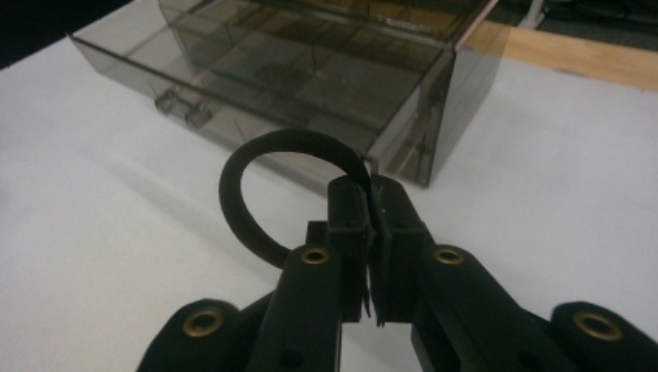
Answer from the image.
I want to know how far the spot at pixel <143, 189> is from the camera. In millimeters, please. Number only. 259
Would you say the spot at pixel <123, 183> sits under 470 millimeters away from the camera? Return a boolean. True
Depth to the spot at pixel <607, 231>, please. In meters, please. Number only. 0.201
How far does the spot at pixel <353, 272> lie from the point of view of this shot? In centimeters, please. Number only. 7.9
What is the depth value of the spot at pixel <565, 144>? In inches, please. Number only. 9.6
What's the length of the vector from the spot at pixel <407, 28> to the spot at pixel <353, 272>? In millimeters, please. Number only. 129
